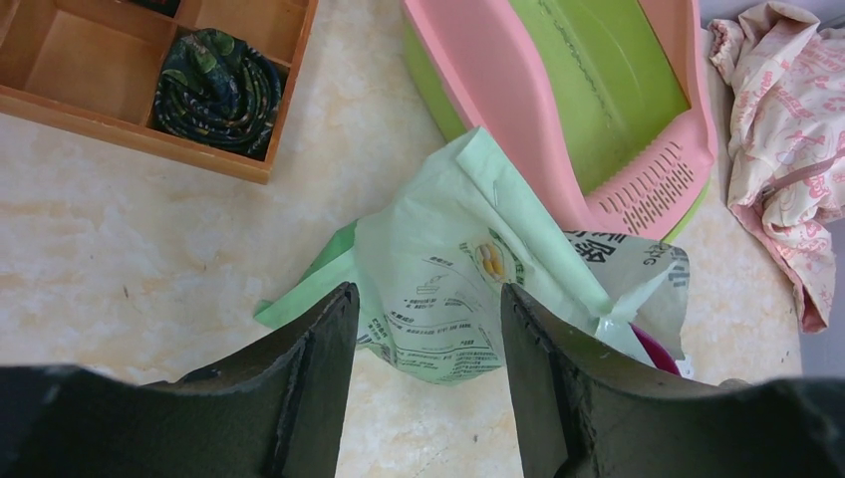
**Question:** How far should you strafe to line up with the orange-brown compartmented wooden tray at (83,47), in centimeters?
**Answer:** 26.3 cm left.

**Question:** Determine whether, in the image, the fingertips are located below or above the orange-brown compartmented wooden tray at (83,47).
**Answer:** Below.

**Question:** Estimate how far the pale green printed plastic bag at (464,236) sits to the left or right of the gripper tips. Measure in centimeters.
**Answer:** 1.8 cm right.

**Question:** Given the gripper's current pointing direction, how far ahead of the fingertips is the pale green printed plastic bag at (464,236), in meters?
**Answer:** ~0.065 m.

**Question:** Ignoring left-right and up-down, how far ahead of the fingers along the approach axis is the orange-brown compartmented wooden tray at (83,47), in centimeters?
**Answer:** ~23.7 cm.

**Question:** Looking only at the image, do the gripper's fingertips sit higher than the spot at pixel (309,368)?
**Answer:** Yes.

